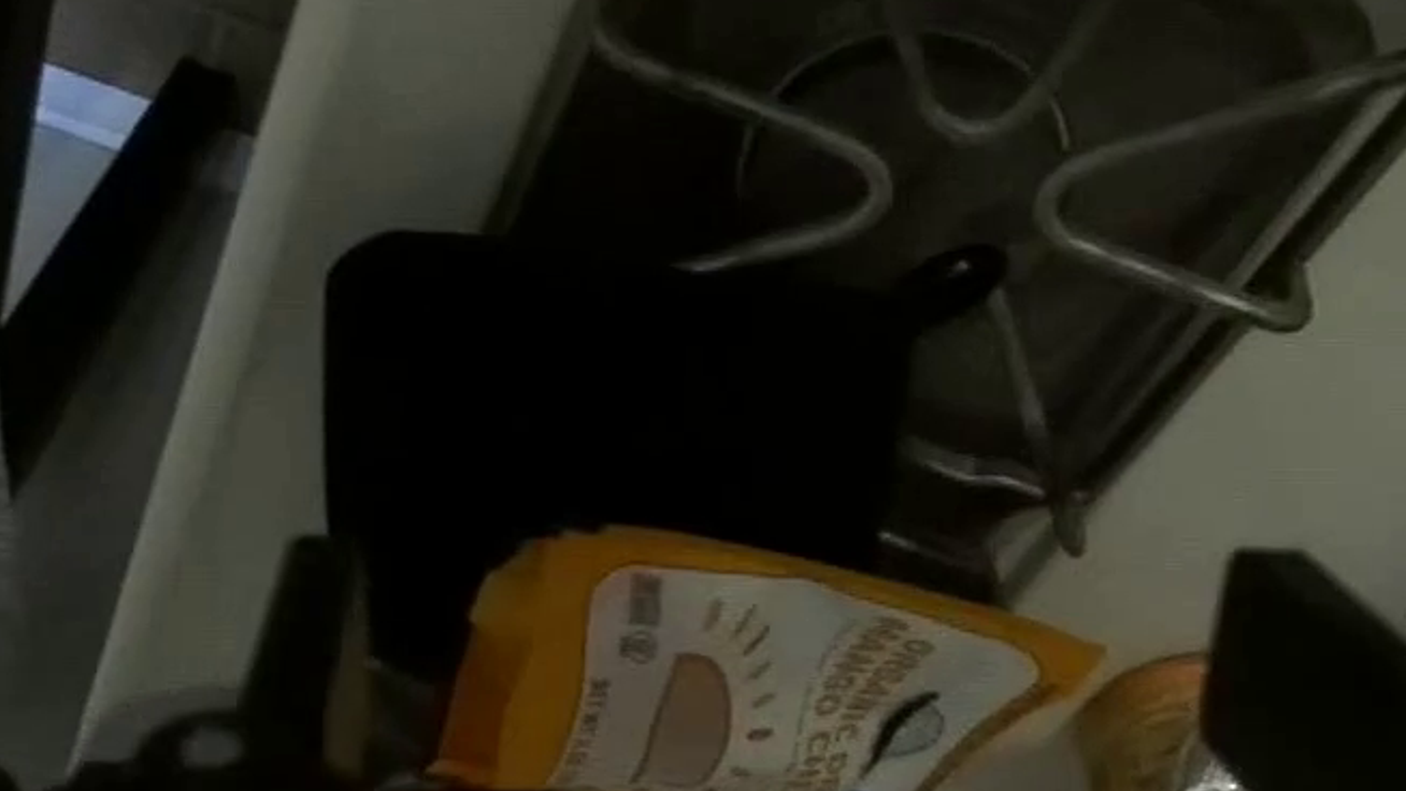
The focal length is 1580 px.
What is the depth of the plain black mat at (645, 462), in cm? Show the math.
True size: about 16.9 cm
Opposite edges: (326, 456), (899, 467)
Size in the image = sqrt((899 - 326)^2 + (467 - 456)^2) = 573 px
Depth = focal length * true size / size in the image = 1580 * 16.9 / 573 = 46.6 cm
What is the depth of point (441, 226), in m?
0.47
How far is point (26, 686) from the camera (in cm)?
102.7
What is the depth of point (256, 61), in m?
1.40
